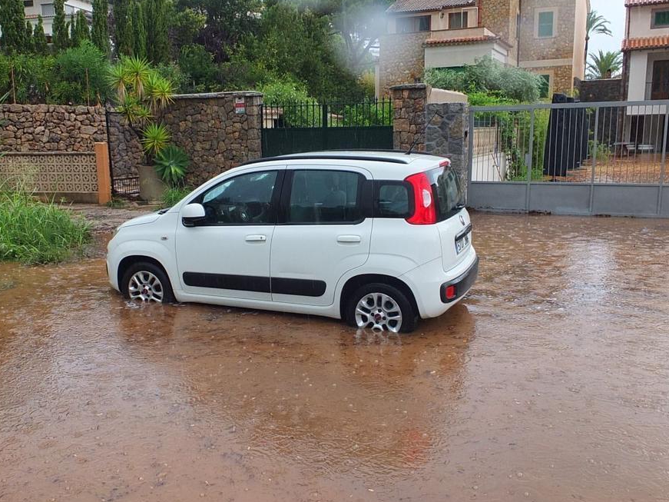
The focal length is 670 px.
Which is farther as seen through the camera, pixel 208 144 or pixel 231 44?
pixel 231 44

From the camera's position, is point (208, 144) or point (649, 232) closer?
point (649, 232)

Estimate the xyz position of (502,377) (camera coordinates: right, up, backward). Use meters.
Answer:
(1.30, -0.98, -5.22)

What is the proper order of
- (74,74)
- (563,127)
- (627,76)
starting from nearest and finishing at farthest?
(563,127)
(74,74)
(627,76)

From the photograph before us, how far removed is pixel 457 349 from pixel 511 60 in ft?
115

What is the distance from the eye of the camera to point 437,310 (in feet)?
19.5

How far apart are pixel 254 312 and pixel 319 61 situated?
31.4 m

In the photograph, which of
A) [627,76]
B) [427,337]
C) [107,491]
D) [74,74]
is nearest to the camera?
[107,491]

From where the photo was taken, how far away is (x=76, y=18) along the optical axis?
2468 cm

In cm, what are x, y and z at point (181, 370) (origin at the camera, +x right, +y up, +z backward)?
(-125, -98, -538)

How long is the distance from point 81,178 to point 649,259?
11.9 m

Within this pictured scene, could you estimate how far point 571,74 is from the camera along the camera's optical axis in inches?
1481

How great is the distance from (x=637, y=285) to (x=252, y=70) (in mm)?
24634

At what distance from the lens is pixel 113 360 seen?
562cm

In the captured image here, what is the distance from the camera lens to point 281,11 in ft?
118

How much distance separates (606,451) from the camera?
4054mm

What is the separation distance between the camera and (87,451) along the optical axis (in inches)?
158

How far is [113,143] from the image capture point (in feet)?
59.3

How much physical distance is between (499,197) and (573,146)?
2878 mm

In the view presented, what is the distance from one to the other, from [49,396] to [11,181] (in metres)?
8.06

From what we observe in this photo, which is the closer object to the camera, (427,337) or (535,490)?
(535,490)

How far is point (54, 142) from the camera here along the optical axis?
1777 cm

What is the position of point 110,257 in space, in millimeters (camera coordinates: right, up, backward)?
(-2478, -68, -7267)
